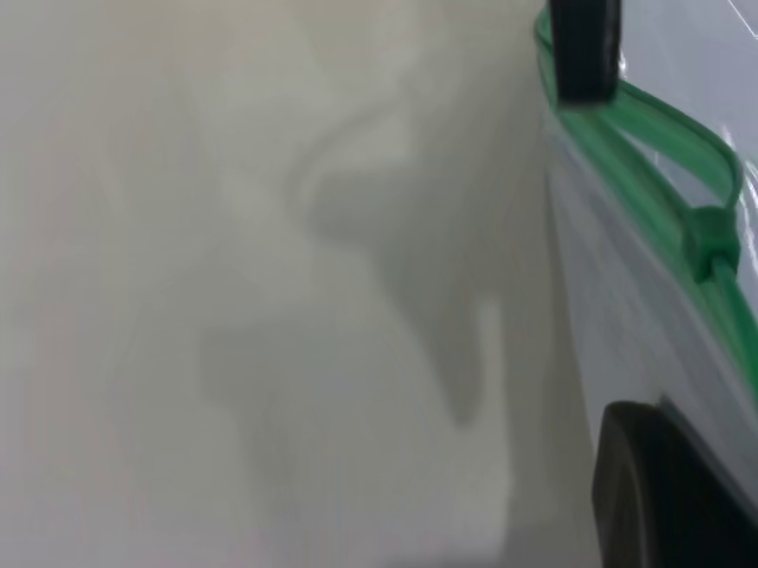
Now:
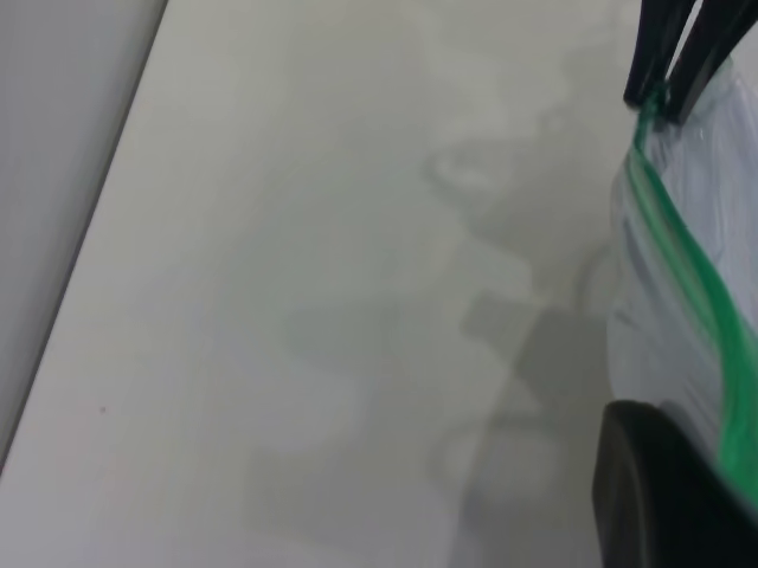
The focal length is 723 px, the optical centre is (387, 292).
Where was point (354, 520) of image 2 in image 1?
out of view
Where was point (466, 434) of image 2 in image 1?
[348, 465]
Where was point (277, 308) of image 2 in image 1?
[80, 373]
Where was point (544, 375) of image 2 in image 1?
[420, 352]
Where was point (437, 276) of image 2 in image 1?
[262, 260]
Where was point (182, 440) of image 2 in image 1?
out of view
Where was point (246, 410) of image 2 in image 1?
[82, 526]
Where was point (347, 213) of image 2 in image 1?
[128, 210]
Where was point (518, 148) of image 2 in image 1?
[313, 42]
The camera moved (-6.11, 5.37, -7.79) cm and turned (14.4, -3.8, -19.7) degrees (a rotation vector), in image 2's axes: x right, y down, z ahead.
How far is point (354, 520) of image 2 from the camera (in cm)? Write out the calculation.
Same point in image 1: out of view, so can't triangulate
Depth by eye ≈ 28.7 cm
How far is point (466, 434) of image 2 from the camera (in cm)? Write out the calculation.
Same point in image 1: (348, 465)
Lens distortion: small
Corrected for the turn = (348, 465) rotated by (-14.4, 3.8, 19.7) degrees = (300, 651)
Disparity in y = 651 - 434 = 217 px
Pixels from centre = 651 - 292 = 359 px
Depth = (focal length × move down - pixels from centre × move ahead) / disparity = (723 × 5.37 - 359 × (-7.79)) / 217 = (3882.51 - (-2796.61)) / 217 = 6679.12 / 217 = 30.8 cm
